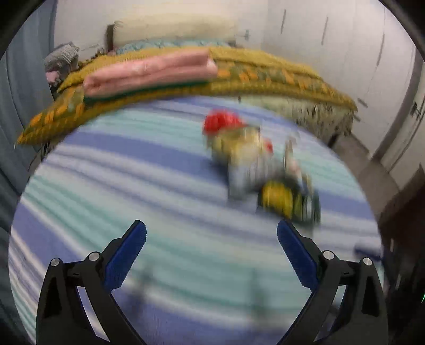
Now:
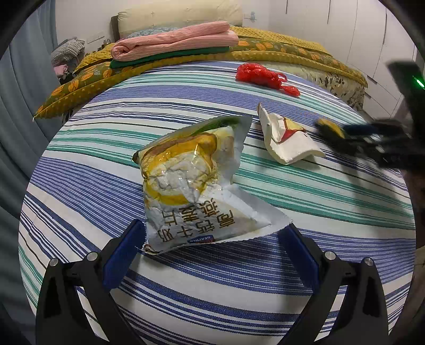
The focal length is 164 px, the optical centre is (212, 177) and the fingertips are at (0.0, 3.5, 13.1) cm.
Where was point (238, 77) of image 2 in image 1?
[206, 129]
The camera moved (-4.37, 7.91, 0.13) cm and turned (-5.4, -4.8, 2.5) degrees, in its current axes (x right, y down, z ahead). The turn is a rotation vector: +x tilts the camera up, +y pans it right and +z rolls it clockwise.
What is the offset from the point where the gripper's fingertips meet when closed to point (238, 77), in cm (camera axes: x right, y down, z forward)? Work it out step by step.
Same point in image 1: (206, 129)
Lens distortion: too large to triangulate
Depth by eye ≈ 26.4 cm
Right of the camera ≈ 5.0 cm
Down from the camera ≈ -19.1 cm
From the fingertips = (right, down, depth) - fingertips = (5.0, -19.1, 26.4) - (0.0, 3.5, 13.1) = (5.0, -22.6, 13.3) cm
If I closed now, would that point be between the fingertips? no
